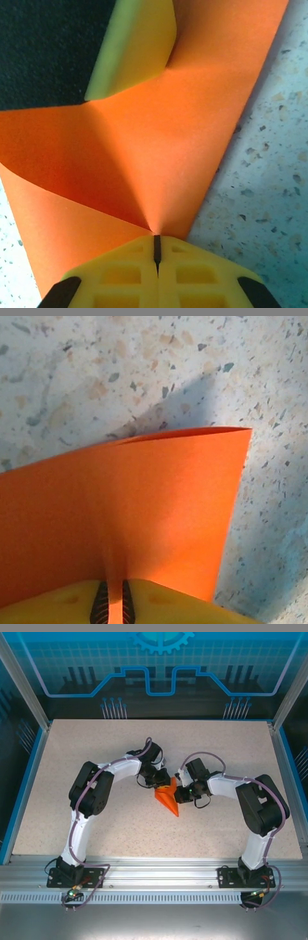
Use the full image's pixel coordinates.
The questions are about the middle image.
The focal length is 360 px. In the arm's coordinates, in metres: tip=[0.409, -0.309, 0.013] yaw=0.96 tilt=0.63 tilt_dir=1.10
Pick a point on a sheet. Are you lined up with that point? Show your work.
Sheet: at (43, 528)
Going straight down, the gripper lands at: (110, 592)
Gap right in the picture ≈ -0.018 m
Gap up in the picture ≈ 0.025 m
Picture right, in the arm's axes = (cos(yaw), sin(yaw)) = (cos(0.96), sin(0.96)) = (0.574, 0.819)
Picture up, in the arm's axes = (-sin(yaw), cos(yaw)) = (-0.819, 0.574)
Move = gap right × picture right + gap up × picture up = -0.018 × (0.574, 0.819) + 0.025 × (-0.819, 0.574) = (-0.031, 0.000) m
Goal = tip + move = (0.409, -0.309) + (-0.031, 0.000) = (0.378, -0.309) m
Length of the move = √((-0.031)² + 0.000²) = 0.031 m
Lined up (within 0.02 m)? 0.031 ≥ 0.02, so no
